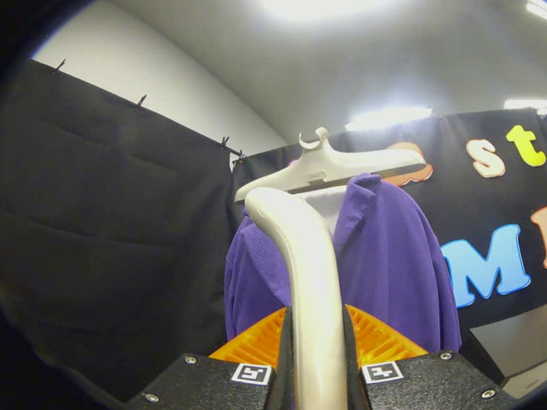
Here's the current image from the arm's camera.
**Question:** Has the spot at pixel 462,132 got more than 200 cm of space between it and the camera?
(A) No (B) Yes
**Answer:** A

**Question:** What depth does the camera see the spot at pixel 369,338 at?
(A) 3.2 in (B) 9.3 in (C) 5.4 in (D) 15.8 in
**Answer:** A

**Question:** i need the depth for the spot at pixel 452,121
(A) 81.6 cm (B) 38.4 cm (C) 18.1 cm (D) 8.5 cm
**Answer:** A

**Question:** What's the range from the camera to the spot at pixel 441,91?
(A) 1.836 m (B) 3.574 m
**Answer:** A

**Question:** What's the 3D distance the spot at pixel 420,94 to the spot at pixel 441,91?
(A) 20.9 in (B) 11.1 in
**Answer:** B

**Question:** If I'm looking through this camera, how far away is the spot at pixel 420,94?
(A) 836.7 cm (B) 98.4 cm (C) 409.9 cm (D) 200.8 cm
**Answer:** D

